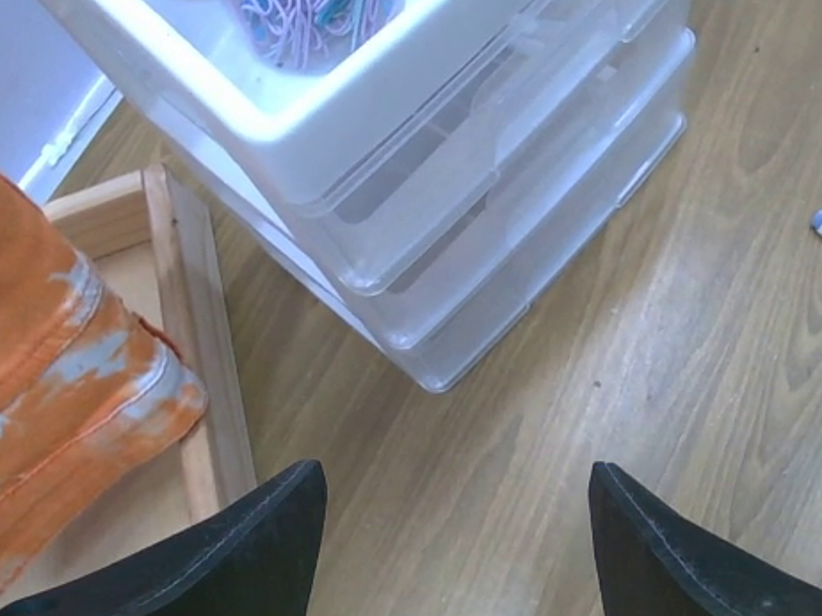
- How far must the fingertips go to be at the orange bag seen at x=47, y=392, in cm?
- About 23.6 cm from the orange bag seen at x=47, y=392.
